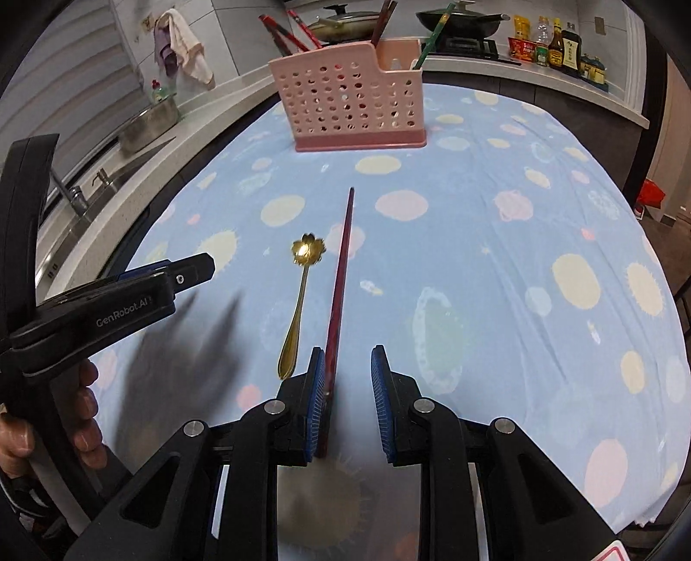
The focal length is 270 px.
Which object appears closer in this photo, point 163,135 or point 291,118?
point 291,118

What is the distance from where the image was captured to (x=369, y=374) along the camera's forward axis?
0.505ft

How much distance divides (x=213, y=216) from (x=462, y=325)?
0.948 feet

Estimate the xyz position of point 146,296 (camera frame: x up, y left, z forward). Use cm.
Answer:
(-0.3, 8.5, 9.0)

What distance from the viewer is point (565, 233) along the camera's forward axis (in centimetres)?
18.2

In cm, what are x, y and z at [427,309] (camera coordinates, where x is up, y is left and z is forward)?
(-1.3, -5.3, 17.1)

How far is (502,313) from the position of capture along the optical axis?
0.158 m

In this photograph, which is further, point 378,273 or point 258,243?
point 258,243

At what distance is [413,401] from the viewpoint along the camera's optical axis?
3.26 inches

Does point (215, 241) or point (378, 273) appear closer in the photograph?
point (378, 273)

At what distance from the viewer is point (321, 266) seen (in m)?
0.210

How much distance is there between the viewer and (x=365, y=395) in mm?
147

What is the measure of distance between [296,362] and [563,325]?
0.187m

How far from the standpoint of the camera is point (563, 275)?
161 millimetres

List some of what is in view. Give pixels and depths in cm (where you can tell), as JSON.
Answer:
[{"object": "gold flower-shaped spoon", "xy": [301, 284], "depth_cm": 20.3}, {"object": "pink perforated utensil holder", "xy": [352, 105], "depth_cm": 26.7}, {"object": "stove", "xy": [468, 48]}, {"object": "cloth", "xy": [518, 259], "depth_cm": 17.8}, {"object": "dark red chopstick", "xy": [341, 276], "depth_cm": 20.0}]

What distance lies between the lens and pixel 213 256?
0.245 metres

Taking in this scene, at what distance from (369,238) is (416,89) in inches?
7.88

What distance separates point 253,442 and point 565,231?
27.6cm
